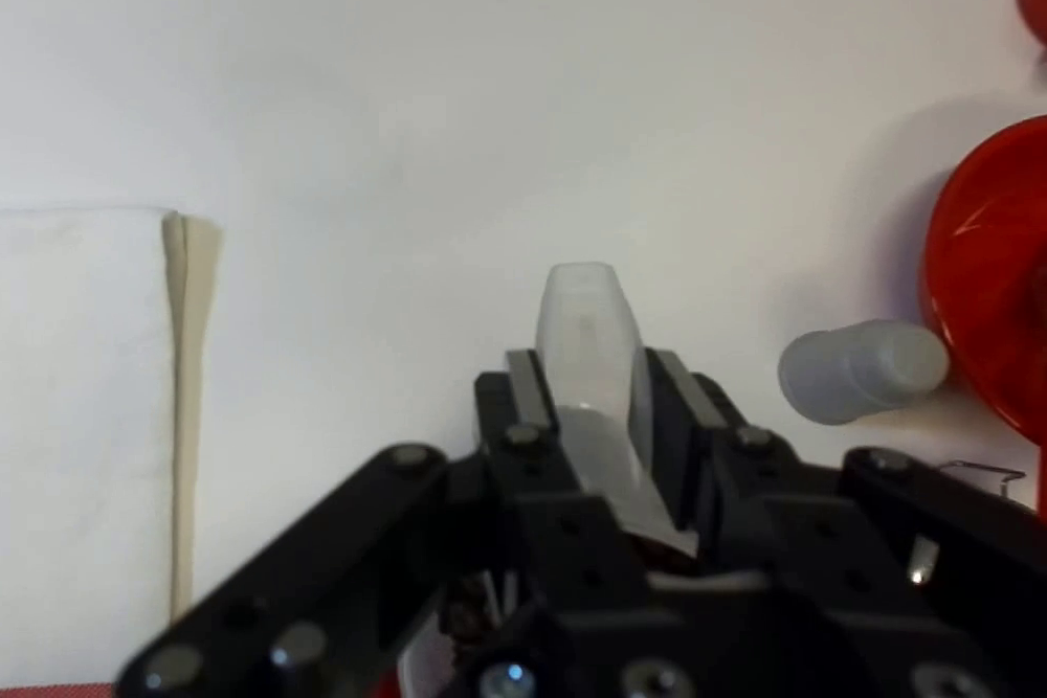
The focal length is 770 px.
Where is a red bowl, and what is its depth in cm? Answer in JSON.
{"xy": [1029, 188], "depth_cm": 35.8}
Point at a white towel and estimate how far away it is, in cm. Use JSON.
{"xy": [6, 568], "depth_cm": 34.5}
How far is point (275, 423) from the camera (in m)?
0.37
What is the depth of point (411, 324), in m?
0.38
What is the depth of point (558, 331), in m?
0.19
